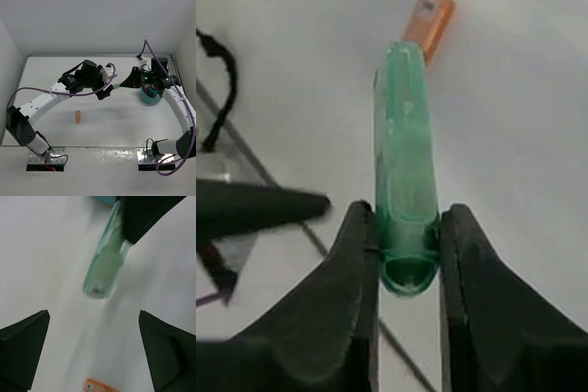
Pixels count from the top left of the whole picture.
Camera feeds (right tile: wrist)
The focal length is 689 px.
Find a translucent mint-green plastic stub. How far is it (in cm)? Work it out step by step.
Location: (407, 159)
Opposite edges: (375, 171), (434, 166)
Span in the image = √((434 − 375)² + (171 − 166)²) = 59 px
True span ≈ 1.3 cm
Distance = focal length × true span ÷ span in the image = 689 × 1.3 ÷ 59 = 15.2 cm
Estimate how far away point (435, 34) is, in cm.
48.5
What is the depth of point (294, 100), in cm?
59.7
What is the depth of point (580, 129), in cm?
41.5
